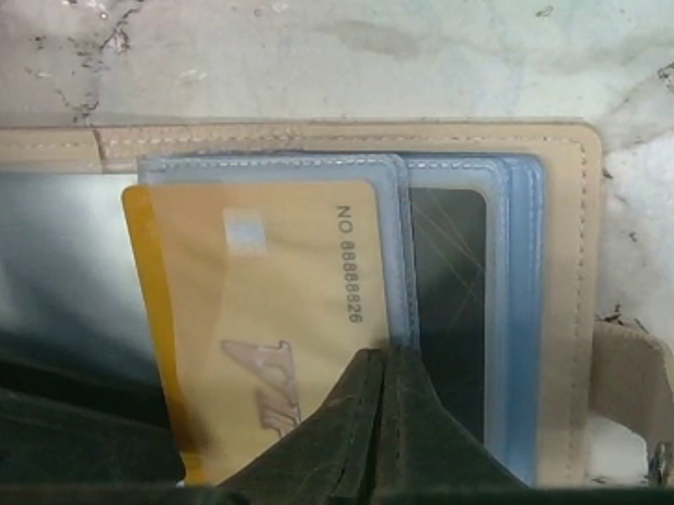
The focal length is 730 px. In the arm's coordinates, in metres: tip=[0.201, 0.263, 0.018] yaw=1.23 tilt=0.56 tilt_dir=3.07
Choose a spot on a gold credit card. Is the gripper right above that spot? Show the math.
Gold credit card: pixel (259, 273)
Where the gripper would land: (400, 339)
Error right in the picture ≈ -0.027 m
Error up in the picture ≈ 0.017 m
Picture right, in the arm's axes = (cos(yaw), sin(yaw)) = (cos(1.23), sin(1.23)) = (0.334, 0.942)
Picture up, in the arm's axes = (-sin(yaw), cos(yaw)) = (-0.942, 0.334)
Move = error right * picture right + error up * picture up = -0.027 * (0.334, 0.942) + 0.017 * (-0.942, 0.334) = (-0.025, -0.020) m
Target = tip + move = (0.201, 0.263) + (-0.025, -0.020) = (0.176, 0.243) m
Length of the move = sqrt((-0.025)^2 + (-0.020)^2) = 0.032 m
Lined up (within 0.02 m)? 0.032 >= 0.02, so no
